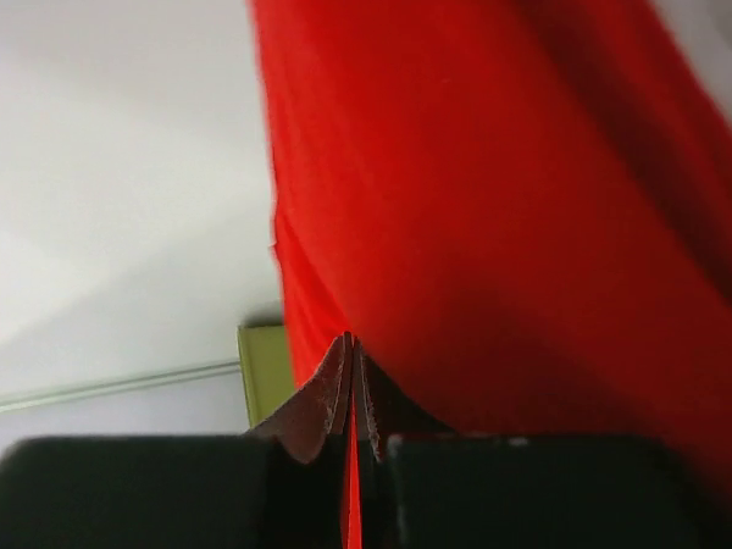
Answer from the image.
13 centimeters — is the spot at <338, 399> closer than that to the camera? -> Yes.
Which object lies further away from the lens, the spot at <133, 290> or the spot at <199, 212>? -> The spot at <133, 290>.
Would the spot at <42, 154> be farther from the viewpoint than the spot at <82, 282>? -> No.
At what distance from the camera does the spot at <114, 216> appear in centimeters? -> 62.7 centimeters.
Say whether the spot at <37, 269> is located less than 200 centimeters from the camera that shot this. -> Yes.
